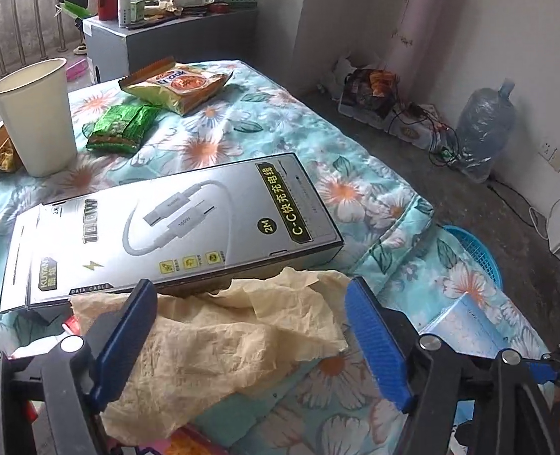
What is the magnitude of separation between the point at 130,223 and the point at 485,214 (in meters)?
1.35

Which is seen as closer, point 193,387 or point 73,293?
point 193,387

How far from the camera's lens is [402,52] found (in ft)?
3.73

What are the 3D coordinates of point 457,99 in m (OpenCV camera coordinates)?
(0.917, -0.623, 1.265)

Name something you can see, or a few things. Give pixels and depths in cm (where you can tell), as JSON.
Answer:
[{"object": "yellow-orange snack packet", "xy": [181, 85], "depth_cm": 28.5}, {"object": "long grey cardboard cable box", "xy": [171, 227]}, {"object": "upright white paper cup", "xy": [34, 117], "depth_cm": 16.1}, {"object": "small crumpled green foil wrapper", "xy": [121, 127], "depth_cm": 22.9}, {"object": "crumpled beige paper tissue", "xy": [221, 357], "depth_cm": 12.0}]

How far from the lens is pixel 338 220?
0.22m

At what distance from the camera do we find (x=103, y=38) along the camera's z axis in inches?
27.18

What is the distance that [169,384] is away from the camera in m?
0.10

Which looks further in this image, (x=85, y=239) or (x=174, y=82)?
(x=174, y=82)

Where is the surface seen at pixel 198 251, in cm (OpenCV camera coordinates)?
(-4.3, 1.3, 15.8)

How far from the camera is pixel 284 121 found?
287 millimetres

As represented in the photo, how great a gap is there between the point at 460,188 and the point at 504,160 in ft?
1.41

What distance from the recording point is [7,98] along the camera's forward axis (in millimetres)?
136

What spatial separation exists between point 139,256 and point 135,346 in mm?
75

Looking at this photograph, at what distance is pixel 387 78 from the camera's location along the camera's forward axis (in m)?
1.15

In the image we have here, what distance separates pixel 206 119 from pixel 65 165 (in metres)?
0.14

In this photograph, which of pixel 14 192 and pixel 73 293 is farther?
pixel 14 192

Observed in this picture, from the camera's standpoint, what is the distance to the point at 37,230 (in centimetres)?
14.5
